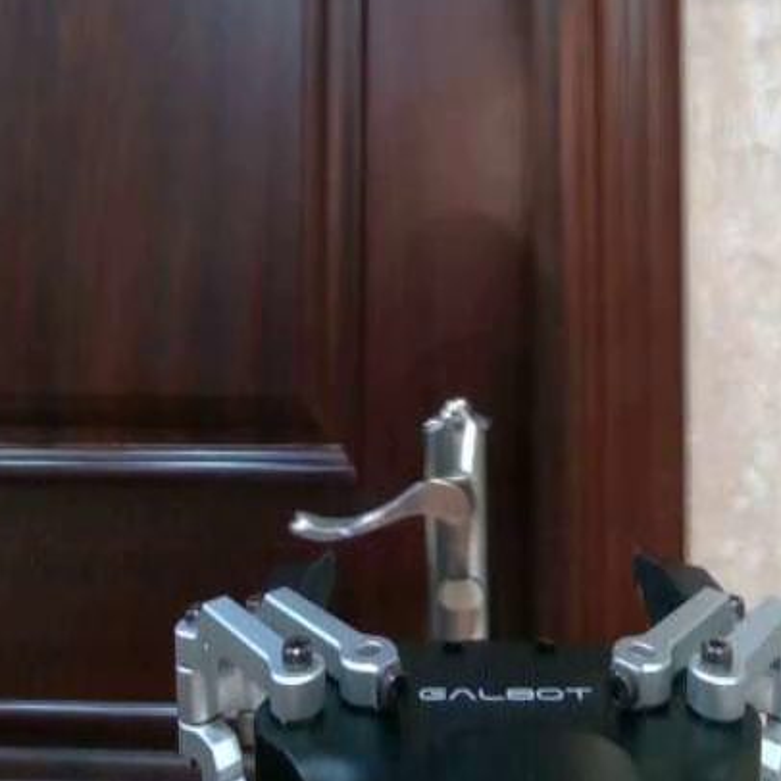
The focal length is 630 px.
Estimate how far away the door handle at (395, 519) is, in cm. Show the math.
True span ≈ 12.9 cm
Edge pixels: (293, 519), (485, 519)
Span in pixels = 485 - 293 = 192 px
Distance = focal length × true span / span in pixels = 630 × 12.9 / 192 = 42.3 cm
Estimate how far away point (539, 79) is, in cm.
36.8
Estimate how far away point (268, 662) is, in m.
0.13
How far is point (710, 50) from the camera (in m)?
0.35
